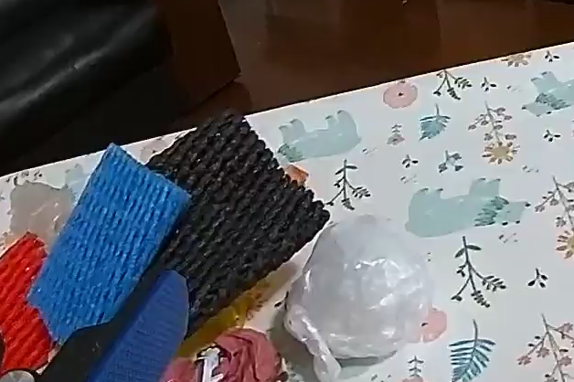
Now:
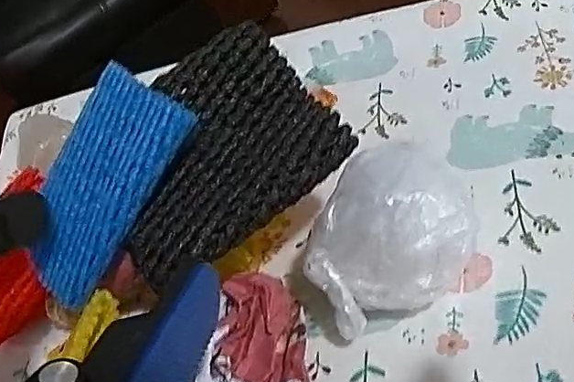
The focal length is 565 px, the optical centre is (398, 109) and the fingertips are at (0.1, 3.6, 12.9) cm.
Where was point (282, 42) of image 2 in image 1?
[257, 122]
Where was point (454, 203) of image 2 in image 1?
[412, 266]
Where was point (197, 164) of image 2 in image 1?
[191, 235]
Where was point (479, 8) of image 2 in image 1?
[434, 89]
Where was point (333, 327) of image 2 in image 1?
[311, 373]
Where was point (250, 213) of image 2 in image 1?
[239, 278]
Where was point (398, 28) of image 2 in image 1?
[360, 109]
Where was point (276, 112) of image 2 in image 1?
[257, 190]
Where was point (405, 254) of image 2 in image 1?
[371, 310]
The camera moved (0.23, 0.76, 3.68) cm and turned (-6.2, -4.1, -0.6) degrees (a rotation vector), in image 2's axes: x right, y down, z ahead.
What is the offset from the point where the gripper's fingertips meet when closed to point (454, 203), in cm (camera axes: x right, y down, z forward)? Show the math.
In image 1: (412, 266)
Lens distortion: small
Corrected for the turn = (412, 266) rotated by (6.2, 4.1, 0.6) degrees = (451, 203)
Disparity in x = 451 - 454 = -3 px, too small to triangulate
Depth ≈ 19.5 cm
Right of the camera = (x - centre x) * depth / focal length = (454 - 398) * 19.5 / 565 = 1.9 cm
Down from the camera = (y - centre y) * depth / focal length = (203 - 109) * 19.5 / 565 = 3.2 cm
Offset = (right, down, depth) - fingertips = (1.9, 3.2, 19.5) - (0.1, 3.6, 12.9) = (1.8, -0.4, 6.6) cm
Would the fingertips close on that exact spot? no
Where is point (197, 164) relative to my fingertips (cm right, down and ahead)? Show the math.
In image 1: (191, 235)
Lens distortion: too large to triangulate
Depth ≈ 20.6 cm
Right of the camera ≈ -7.7 cm
Down from the camera ≈ 2.1 cm
Offset = (right, down, depth) - fingertips = (-7.7, 2.1, 20.6) - (0.1, 3.6, 12.9) = (-7.8, -1.5, 7.7) cm
Would the fingertips close on that exact spot? no
